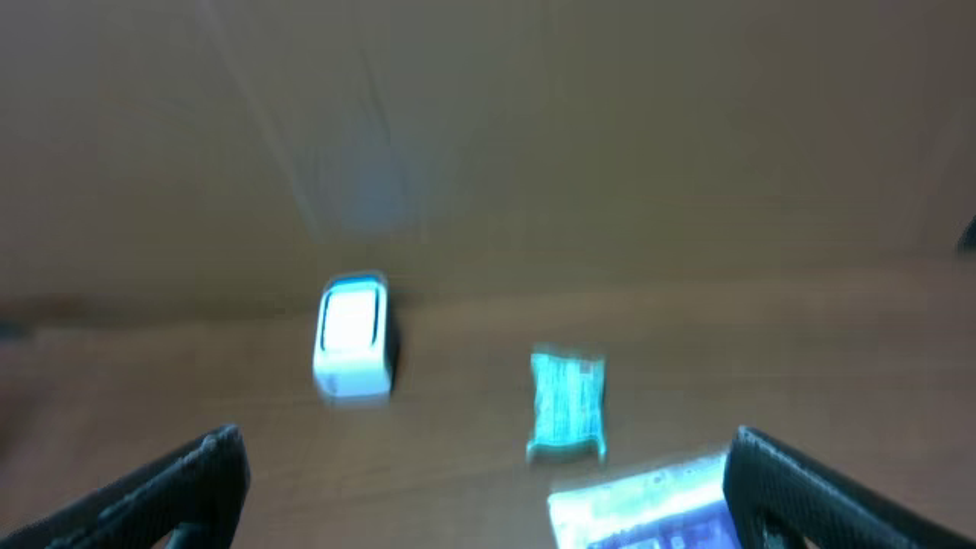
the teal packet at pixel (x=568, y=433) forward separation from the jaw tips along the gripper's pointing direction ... 32 cm
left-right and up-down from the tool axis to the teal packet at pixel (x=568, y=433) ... right by 8 cm / down by 29 cm
